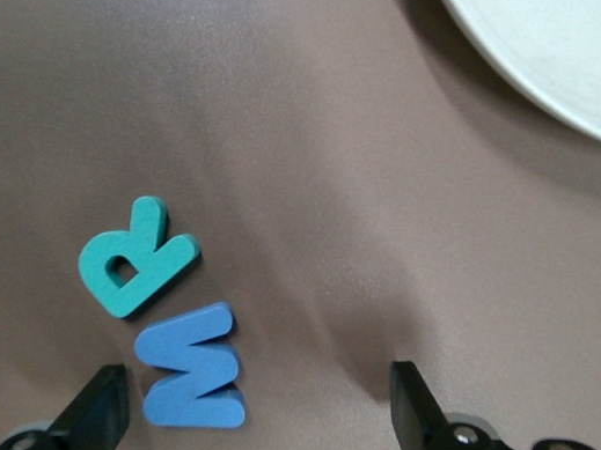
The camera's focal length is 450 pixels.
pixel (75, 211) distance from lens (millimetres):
144
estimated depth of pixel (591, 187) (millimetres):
158
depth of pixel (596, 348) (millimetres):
160
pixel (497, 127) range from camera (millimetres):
154
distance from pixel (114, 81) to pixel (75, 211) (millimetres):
45
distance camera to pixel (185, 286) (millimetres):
148
